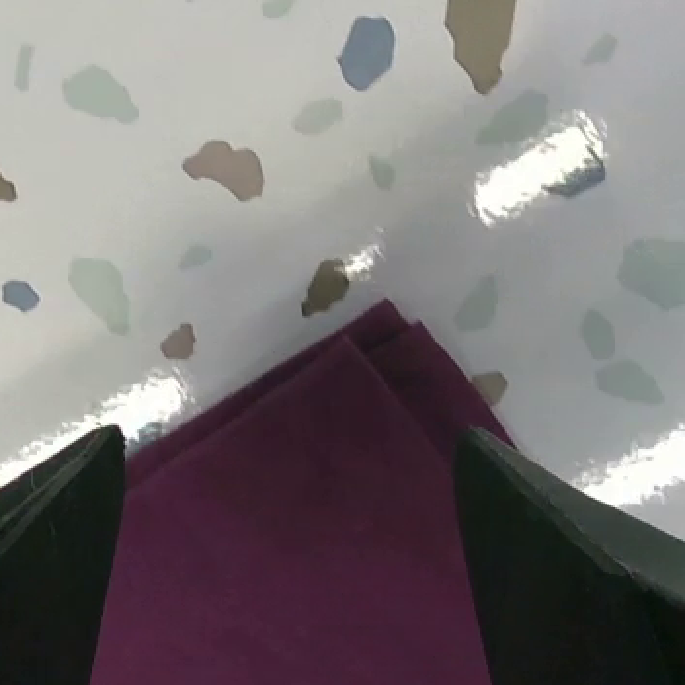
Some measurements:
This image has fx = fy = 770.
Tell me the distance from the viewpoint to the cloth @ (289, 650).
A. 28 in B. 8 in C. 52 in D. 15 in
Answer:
B.
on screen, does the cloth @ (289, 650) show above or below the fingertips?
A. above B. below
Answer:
B.
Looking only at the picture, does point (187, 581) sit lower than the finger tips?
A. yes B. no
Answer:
A.
